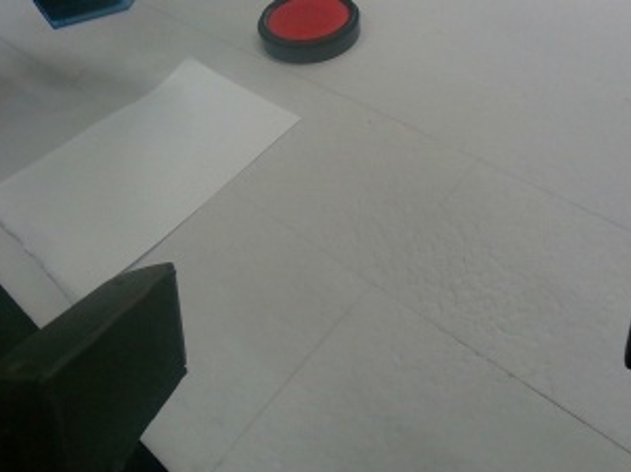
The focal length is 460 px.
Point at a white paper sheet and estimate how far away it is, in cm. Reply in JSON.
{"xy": [93, 204], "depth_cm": 24.3}
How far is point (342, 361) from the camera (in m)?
0.188
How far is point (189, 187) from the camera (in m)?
0.245
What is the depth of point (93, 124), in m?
0.279
